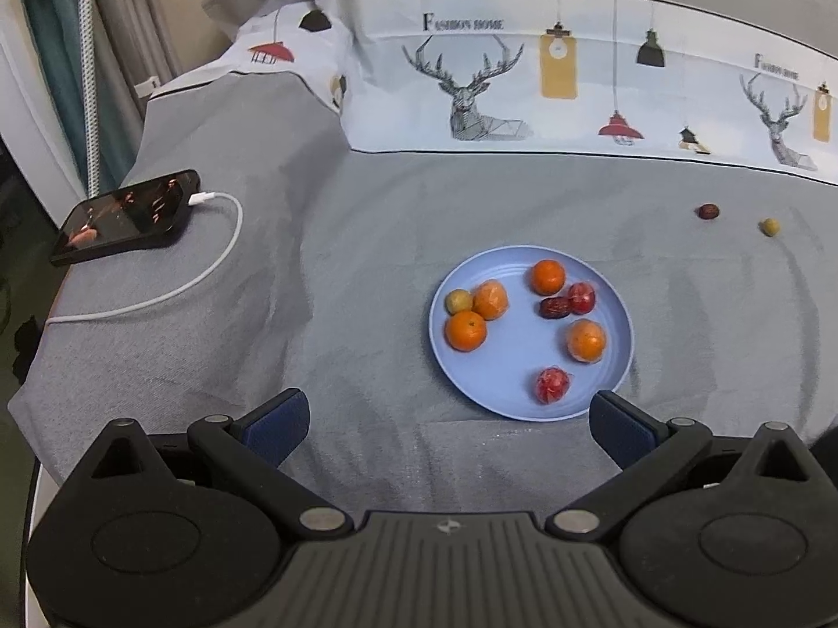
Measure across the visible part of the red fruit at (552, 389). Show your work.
True span ~ 3.2 cm
Opposite edges: (552, 366), (552, 402)
Span in pixels = 402 - 366 = 36 px
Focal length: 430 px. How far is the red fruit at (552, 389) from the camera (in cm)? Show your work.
Distance = focal length * true span / span in pixels = 430 * 3.2 / 36 = 38.2 cm
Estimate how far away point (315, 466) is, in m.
0.339
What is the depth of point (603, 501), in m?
0.065
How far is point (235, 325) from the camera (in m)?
0.302
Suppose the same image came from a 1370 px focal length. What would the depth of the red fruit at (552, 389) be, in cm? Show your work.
Distance = focal length * true span / span in pixels = 1370 * 3.2 / 36 = 121.8 cm
